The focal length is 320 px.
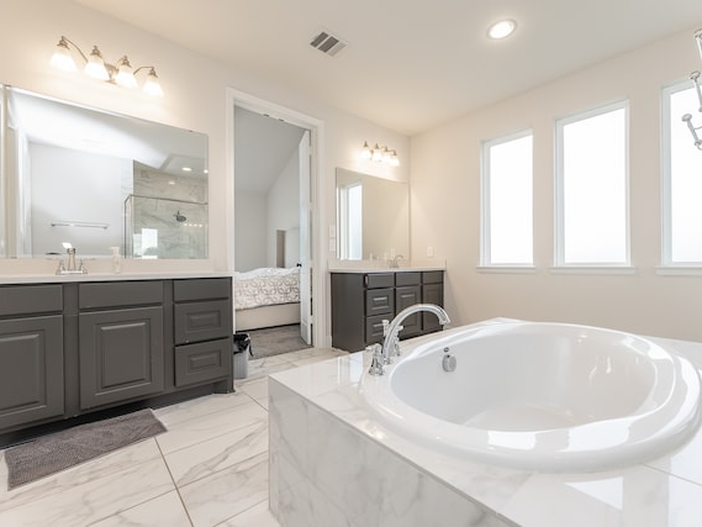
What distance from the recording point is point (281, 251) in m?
6.33

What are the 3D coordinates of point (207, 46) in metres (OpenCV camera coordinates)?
(-1.06, -1.60, 2.37)

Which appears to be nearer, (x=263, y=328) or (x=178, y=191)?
(x=178, y=191)

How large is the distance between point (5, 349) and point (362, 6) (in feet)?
8.70

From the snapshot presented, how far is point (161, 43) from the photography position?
2.28 m

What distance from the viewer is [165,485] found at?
127 centimetres

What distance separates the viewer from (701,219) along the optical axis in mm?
2241

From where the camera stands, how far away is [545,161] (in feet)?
9.68

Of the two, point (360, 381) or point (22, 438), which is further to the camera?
point (22, 438)

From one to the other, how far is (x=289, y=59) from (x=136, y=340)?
2.28 metres

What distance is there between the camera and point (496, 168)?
339cm

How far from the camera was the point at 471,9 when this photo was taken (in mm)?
2059

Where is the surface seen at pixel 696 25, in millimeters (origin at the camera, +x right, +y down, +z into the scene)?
(2320, -1600, 2194)

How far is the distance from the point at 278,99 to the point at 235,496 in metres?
2.89

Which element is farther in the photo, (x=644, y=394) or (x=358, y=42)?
(x=358, y=42)

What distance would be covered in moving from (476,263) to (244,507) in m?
2.98

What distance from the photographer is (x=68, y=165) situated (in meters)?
1.97

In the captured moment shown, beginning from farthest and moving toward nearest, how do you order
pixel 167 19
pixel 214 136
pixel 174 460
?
pixel 214 136 → pixel 167 19 → pixel 174 460

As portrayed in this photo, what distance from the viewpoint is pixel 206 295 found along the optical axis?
207cm

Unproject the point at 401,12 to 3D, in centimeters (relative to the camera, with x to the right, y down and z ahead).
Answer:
(33, -162, 209)

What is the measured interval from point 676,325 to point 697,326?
103mm

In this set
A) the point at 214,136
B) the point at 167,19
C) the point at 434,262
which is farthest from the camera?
the point at 434,262

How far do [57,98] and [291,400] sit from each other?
7.59 ft
